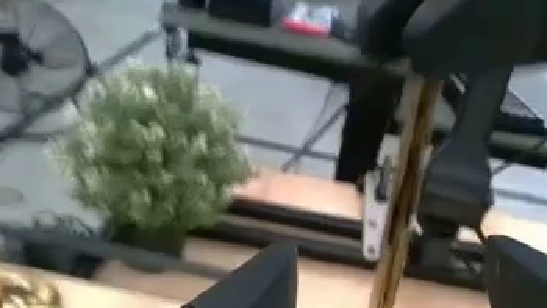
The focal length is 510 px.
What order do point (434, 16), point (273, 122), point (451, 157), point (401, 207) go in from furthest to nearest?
point (273, 122), point (451, 157), point (401, 207), point (434, 16)

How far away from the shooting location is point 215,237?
624 mm

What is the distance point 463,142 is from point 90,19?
3482 millimetres

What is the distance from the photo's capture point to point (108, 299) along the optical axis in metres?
0.34

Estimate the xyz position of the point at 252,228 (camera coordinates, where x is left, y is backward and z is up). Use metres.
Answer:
(0.024, -0.625, -0.092)

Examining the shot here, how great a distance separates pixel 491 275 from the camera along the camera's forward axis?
0.319ft

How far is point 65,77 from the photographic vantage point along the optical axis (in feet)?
7.79

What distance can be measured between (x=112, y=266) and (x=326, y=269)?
236 millimetres

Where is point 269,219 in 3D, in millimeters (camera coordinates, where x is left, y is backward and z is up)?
(3, -649, -84)

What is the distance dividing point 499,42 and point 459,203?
47.2cm

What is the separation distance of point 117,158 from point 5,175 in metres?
1.85

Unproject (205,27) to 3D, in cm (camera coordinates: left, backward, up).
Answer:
(11.2, -88.2, 21.3)

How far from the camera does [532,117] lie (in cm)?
84.9

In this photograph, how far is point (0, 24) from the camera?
7.319 ft

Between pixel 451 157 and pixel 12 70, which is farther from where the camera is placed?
pixel 12 70

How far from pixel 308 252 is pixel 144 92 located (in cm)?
27.1

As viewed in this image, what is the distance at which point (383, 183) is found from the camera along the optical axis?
2.335 feet

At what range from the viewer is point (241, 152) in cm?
50.9

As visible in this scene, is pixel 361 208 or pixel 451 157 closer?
pixel 451 157

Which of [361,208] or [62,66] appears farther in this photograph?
[62,66]

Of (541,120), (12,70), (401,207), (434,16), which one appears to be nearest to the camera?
(434,16)

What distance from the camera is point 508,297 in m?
0.09

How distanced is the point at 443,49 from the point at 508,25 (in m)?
0.02
